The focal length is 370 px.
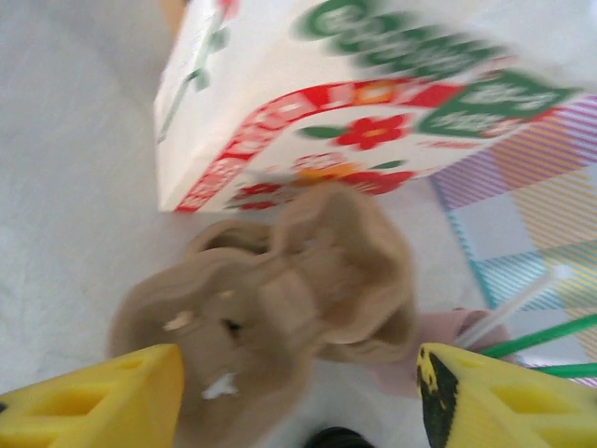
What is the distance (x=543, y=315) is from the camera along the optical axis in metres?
0.516

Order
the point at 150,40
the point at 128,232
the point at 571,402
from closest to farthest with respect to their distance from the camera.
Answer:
the point at 571,402 < the point at 128,232 < the point at 150,40

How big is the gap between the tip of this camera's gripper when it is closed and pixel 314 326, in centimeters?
14.8

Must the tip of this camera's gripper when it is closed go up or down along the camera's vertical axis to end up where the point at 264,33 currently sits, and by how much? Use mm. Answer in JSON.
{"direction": "up", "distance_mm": 112}

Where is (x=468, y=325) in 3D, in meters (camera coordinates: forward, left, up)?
(0.365, -0.175, -0.100)

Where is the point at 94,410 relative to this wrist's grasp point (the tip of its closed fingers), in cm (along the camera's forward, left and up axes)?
(-3.1, 3.5, 0.4)

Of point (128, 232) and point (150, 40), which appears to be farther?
point (150, 40)

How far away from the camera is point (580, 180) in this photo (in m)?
0.426

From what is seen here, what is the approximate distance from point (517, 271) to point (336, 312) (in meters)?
0.382

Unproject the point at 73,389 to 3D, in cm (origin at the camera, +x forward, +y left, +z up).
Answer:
(7.0, 4.3, -3.2)

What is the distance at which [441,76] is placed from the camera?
0.165 m

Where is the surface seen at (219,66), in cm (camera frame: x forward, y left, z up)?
(19.0, 3.9, 8.3)

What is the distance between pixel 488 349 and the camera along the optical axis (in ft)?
1.196

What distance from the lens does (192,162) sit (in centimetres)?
23.7

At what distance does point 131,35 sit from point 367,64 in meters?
0.306

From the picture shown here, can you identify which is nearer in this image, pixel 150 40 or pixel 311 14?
pixel 311 14

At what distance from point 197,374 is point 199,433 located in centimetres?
3.7

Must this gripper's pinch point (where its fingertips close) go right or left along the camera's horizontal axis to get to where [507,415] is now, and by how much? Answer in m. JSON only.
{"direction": "right", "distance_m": 0.033}

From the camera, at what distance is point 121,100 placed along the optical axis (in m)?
0.336

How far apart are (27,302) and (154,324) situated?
12.6cm

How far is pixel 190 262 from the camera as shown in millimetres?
210

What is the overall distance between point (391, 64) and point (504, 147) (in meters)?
0.402

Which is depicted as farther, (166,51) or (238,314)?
(166,51)

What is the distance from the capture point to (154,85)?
357 millimetres

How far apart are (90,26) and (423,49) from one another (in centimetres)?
32.9

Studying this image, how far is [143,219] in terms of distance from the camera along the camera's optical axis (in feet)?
1.054

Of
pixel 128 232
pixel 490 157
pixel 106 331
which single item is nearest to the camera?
pixel 106 331
